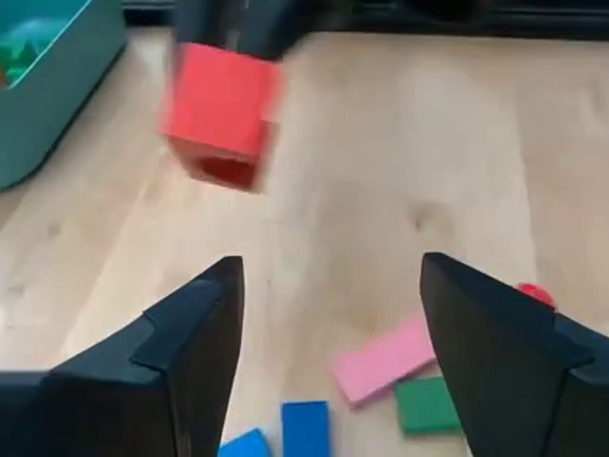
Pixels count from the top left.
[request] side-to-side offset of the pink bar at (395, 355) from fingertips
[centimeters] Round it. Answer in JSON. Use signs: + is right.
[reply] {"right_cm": 5}
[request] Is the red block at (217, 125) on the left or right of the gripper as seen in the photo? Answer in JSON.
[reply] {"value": "left"}
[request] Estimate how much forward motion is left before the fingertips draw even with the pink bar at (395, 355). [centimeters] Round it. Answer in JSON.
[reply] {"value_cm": 11}
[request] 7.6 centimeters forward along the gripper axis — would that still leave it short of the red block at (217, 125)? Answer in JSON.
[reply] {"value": false}
